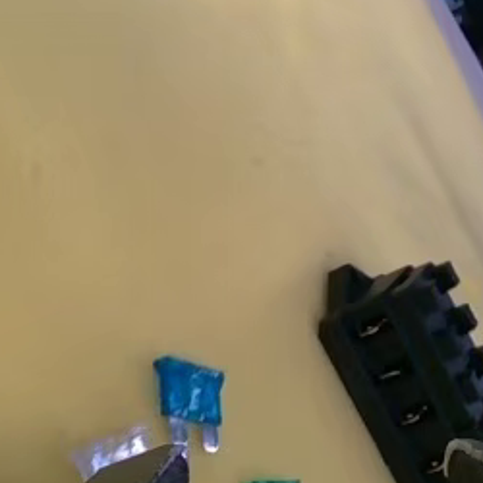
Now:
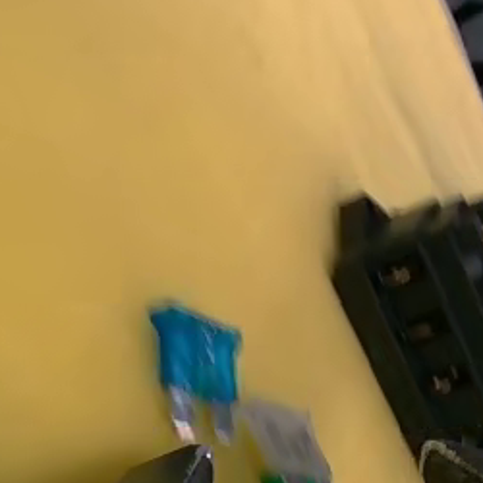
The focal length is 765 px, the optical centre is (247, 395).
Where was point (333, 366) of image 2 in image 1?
[315, 403]
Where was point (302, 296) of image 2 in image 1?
[288, 348]
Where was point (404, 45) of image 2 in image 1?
[420, 123]
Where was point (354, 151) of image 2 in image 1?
[352, 226]
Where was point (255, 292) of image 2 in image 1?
[244, 347]
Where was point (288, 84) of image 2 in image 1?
[287, 178]
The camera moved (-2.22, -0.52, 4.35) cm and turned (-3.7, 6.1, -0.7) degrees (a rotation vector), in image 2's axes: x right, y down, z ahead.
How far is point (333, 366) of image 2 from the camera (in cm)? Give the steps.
In image 1: (315, 403)
Lens distortion: small
With the camera's turn undone = (315, 403) rotated by (3.7, -6.1, 0.7) degrees = (234, 354)
Disparity in x = 234 - 333 = -99 px
Pixels from centre = 234 - 247 = -13 px
Depth = (focal length * move right - pixels from centre * move ahead) / disparity = (765 * (-2.22) - (-13) * 4.35) / (-99) = (-1698.3 - (-56.55)) / (-99) = -1641.75 / (-99) = 16.6 cm
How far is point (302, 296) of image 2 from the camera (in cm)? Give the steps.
In image 1: (288, 348)
Lens distortion: small
With the camera's turn undone = (288, 348) rotated by (3.7, -6.1, 0.7) degrees = (207, 298)
Disparity in x = 207 - 302 = -95 px
Pixels from centre = 207 - 247 = -40 px
Depth = (focal length * move right - pixels from centre * move ahead) / disparity = (765 * (-2.22) - (-40) * 4.35) / (-95) = (-1698.3 - (-174)) / (-95) = -1524.3 / (-95) = 16.0 cm
